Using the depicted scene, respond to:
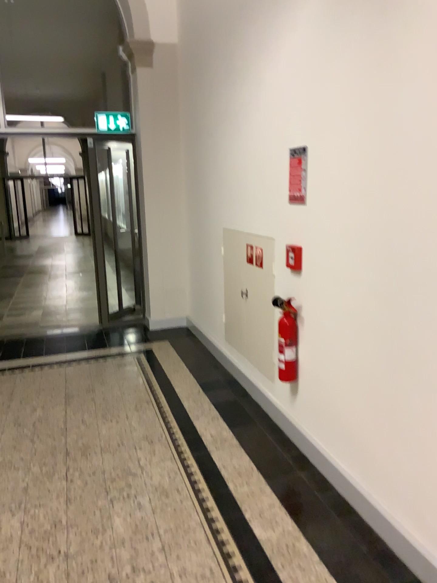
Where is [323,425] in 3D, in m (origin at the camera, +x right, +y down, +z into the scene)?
(0.58, 0.77, 2.63)

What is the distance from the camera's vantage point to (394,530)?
6.64 ft

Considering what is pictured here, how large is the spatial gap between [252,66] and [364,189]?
1528 mm

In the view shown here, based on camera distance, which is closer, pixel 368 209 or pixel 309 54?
pixel 368 209

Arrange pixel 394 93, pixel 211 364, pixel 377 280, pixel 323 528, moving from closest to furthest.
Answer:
1. pixel 394 93
2. pixel 377 280
3. pixel 323 528
4. pixel 211 364

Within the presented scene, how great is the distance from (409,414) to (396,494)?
376 millimetres

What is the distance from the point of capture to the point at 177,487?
2.57 m

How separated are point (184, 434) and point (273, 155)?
6.13 ft

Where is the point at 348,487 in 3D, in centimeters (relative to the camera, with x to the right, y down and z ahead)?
(65, 100, 239)

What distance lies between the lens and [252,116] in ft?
10.6

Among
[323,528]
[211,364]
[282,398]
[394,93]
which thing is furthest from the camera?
[211,364]

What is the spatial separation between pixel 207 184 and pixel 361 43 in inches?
102

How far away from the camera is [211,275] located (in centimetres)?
455

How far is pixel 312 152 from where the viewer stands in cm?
253

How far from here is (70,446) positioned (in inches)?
119

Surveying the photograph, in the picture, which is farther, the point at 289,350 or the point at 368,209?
the point at 289,350

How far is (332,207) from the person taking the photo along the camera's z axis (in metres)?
2.38

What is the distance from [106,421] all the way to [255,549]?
61.6 inches

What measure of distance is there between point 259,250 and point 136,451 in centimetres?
152

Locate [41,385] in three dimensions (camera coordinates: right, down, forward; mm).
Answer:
(-1482, 837, 4043)

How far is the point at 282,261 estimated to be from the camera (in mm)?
2957

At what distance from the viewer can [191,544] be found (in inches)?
84.3

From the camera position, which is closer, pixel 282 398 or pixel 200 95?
pixel 282 398
